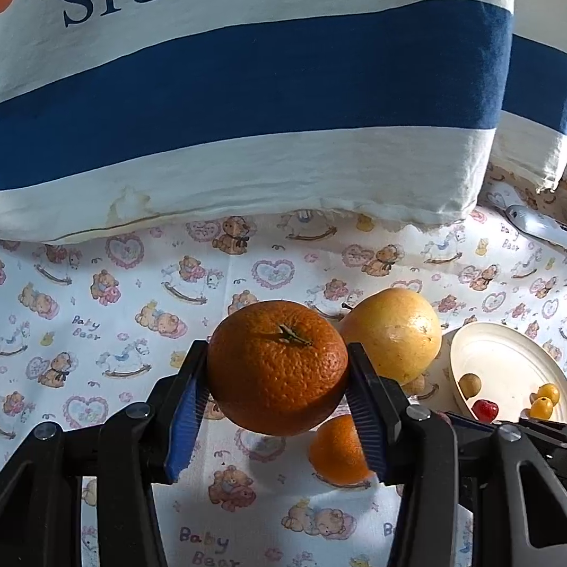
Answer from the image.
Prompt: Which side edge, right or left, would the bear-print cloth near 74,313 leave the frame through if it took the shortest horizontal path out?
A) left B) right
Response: A

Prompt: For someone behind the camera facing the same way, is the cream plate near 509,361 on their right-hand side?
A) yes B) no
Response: A

